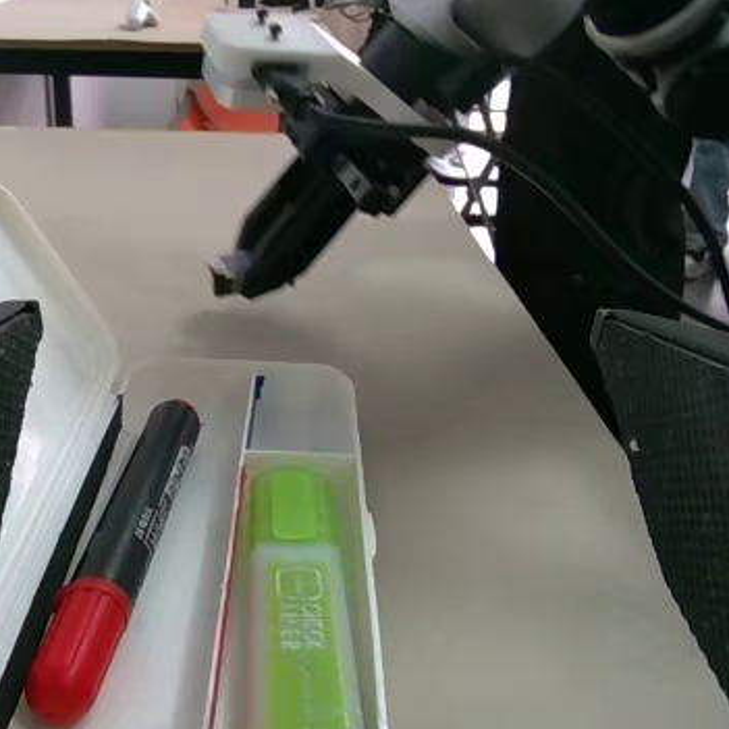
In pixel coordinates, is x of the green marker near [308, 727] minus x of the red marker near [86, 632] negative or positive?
Positive

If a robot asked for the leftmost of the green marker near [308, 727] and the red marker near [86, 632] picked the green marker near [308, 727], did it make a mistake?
Yes

